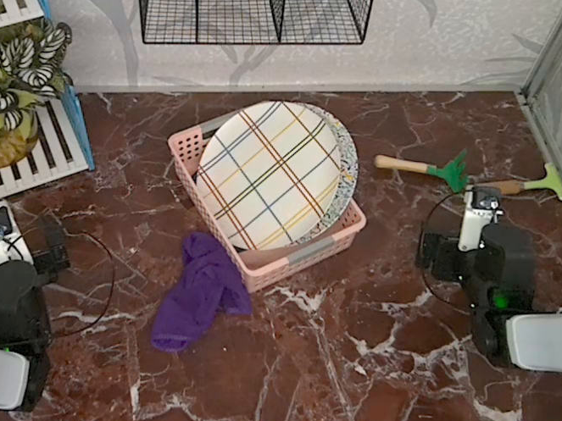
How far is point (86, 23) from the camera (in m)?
1.148
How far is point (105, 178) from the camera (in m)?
1.099
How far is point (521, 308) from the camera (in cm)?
74.8
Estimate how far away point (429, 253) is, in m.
0.889
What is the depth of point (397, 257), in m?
0.998
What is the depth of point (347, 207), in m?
0.963
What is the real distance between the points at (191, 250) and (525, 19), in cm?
75.3
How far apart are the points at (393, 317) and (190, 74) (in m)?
0.596
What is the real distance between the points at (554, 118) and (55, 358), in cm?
101.8
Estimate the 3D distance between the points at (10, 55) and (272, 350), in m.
0.572
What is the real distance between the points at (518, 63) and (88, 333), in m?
0.955
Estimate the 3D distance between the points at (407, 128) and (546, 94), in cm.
31.1
